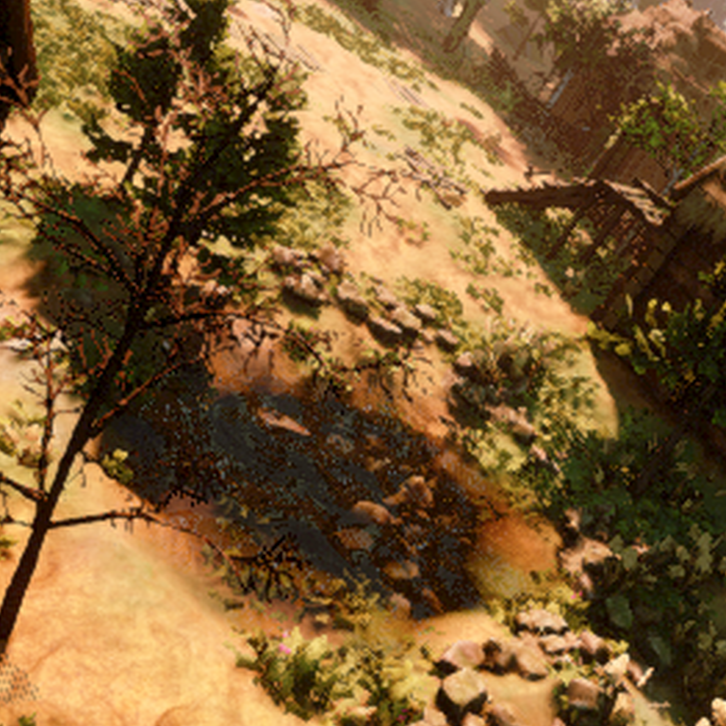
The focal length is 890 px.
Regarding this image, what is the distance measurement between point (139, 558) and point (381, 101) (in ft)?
54.7

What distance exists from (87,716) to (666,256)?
40.5 ft

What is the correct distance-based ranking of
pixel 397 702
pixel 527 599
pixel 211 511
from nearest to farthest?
pixel 397 702 < pixel 211 511 < pixel 527 599

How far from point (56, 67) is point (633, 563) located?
12.4m

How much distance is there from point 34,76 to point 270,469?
610 cm

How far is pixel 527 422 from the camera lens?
14635mm

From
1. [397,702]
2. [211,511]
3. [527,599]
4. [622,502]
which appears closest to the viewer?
[397,702]

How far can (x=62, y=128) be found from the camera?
14.6 m

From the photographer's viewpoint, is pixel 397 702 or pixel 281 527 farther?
pixel 281 527

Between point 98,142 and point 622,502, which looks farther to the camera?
point 622,502

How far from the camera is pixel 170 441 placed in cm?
1170

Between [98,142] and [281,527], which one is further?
[98,142]

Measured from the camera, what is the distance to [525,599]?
1175 cm

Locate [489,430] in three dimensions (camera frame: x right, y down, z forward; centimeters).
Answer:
(217, 111, 1456)

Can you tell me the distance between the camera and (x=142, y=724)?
25.8 feet

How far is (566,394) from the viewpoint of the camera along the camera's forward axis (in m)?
15.7

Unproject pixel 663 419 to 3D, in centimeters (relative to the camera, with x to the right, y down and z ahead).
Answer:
(563, 105, 1579)

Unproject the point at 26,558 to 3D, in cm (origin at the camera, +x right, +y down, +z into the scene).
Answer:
(-261, 155, 772)

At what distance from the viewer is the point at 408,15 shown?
117 feet

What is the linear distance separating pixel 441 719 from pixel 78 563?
12.7ft

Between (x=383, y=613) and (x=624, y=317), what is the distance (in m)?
6.44

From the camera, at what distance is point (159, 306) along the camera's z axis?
12.3 meters

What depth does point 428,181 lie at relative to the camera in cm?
1940
